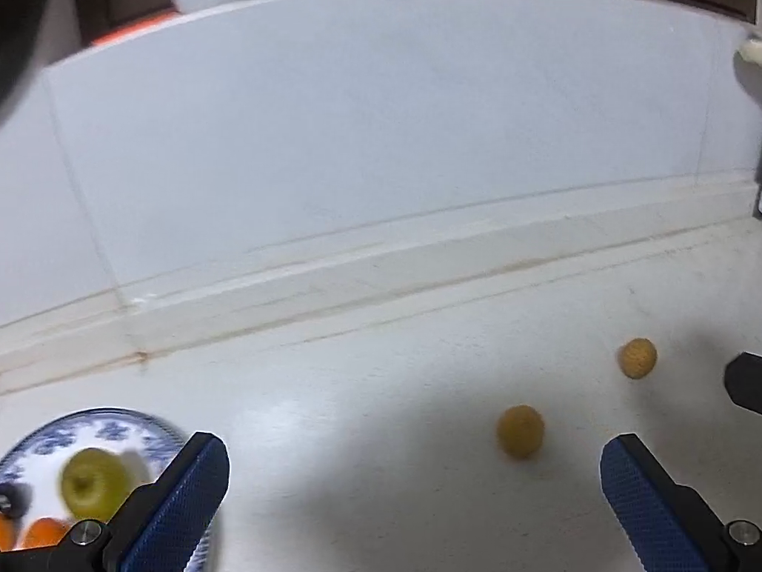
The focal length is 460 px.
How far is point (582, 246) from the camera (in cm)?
41.5
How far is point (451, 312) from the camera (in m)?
0.364
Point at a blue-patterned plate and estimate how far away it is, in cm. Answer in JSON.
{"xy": [146, 441], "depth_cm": 25.7}
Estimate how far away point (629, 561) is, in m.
0.190
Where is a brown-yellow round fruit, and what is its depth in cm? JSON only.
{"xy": [520, 427], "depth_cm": 24.2}
